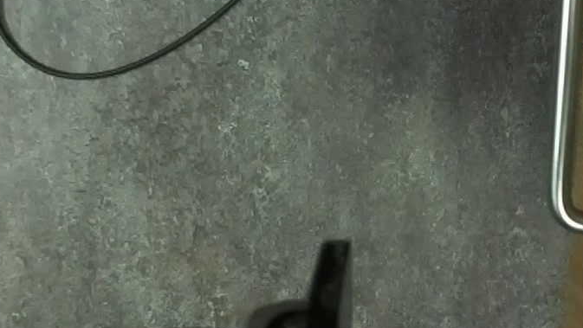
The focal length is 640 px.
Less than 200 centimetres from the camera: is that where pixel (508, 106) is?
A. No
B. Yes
B
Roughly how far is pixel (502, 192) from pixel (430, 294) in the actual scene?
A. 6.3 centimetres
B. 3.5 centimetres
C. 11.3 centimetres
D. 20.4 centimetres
D
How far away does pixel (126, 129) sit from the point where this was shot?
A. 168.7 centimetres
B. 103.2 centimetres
B
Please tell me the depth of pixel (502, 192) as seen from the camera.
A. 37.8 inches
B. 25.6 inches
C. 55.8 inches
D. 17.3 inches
A
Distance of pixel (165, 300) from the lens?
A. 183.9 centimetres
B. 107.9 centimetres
B
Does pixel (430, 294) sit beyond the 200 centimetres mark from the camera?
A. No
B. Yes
A
